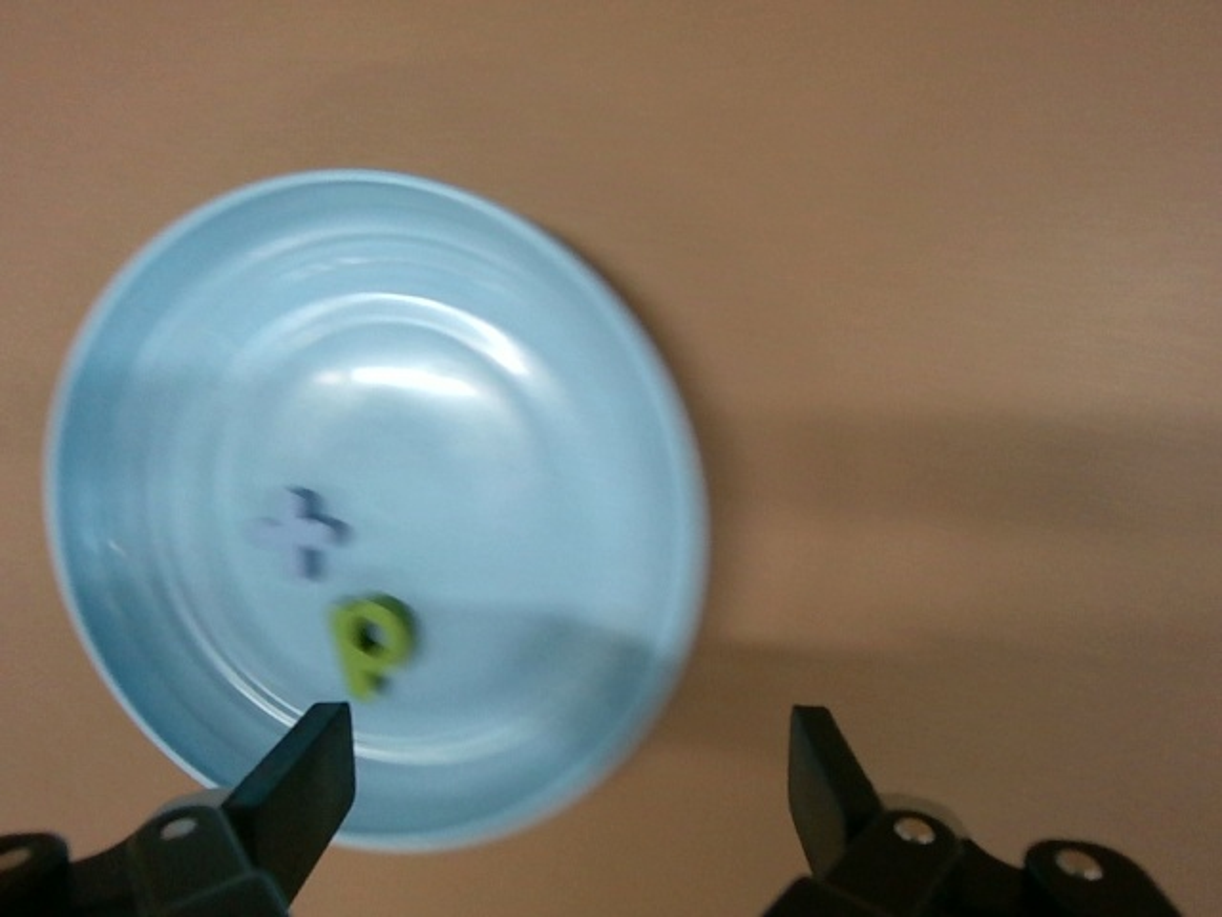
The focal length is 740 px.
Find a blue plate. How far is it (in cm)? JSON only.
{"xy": [371, 457], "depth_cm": 23.2}
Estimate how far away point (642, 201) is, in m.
0.215
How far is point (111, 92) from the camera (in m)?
0.234
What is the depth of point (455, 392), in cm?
22.5
